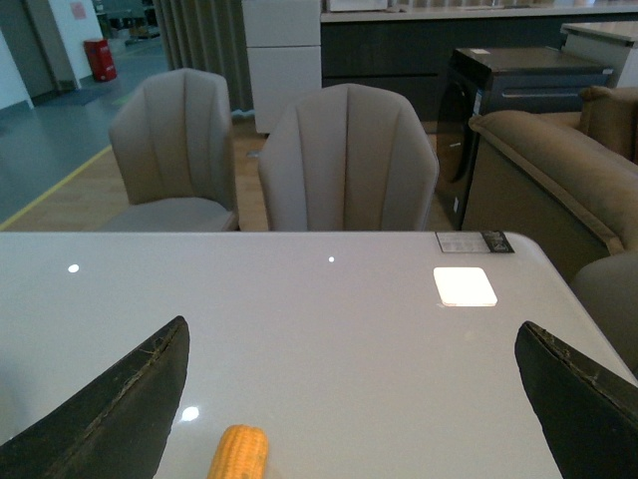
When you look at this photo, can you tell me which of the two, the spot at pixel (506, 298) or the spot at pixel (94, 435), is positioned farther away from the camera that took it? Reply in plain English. Farther: the spot at pixel (506, 298)
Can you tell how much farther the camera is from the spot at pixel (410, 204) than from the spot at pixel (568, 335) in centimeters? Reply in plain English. The spot at pixel (410, 204) is farther by 43.1 cm.
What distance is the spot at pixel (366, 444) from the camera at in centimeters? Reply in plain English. It's roughly 43.7 cm from the lens.
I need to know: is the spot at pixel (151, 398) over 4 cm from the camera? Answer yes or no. Yes
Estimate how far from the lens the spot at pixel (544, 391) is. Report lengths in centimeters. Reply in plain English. 8.7 cm from the camera.
